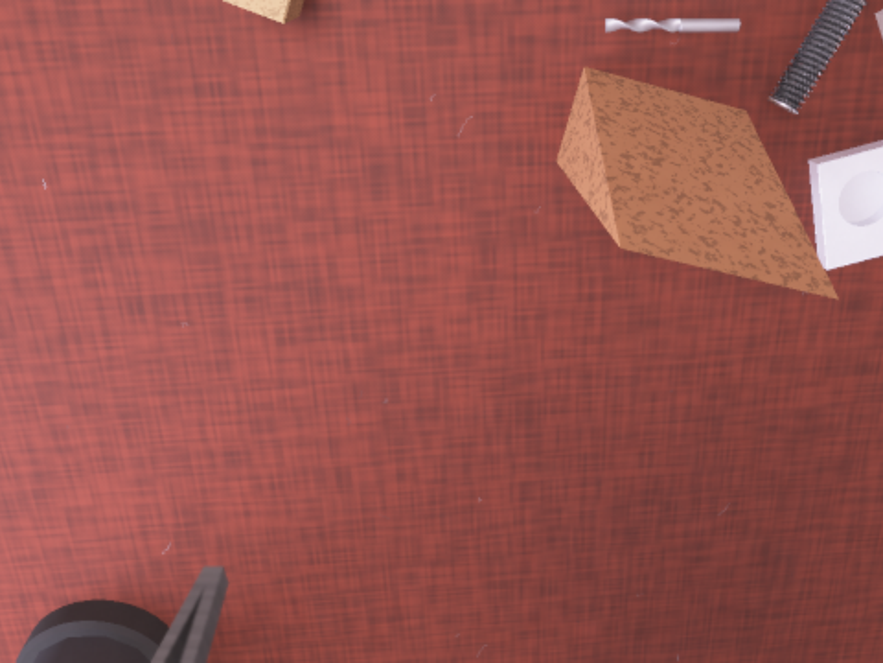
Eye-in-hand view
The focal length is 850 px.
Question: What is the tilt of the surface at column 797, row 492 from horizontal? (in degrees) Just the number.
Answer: 0

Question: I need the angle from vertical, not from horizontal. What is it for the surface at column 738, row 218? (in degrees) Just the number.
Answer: 18

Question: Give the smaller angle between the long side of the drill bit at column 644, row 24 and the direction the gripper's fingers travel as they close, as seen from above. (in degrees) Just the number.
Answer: 1

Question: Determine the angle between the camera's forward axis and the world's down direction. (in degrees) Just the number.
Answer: 23

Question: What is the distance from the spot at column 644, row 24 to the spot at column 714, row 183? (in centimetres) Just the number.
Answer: 9.2

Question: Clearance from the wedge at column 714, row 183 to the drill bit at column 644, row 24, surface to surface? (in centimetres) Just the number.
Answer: 1.7

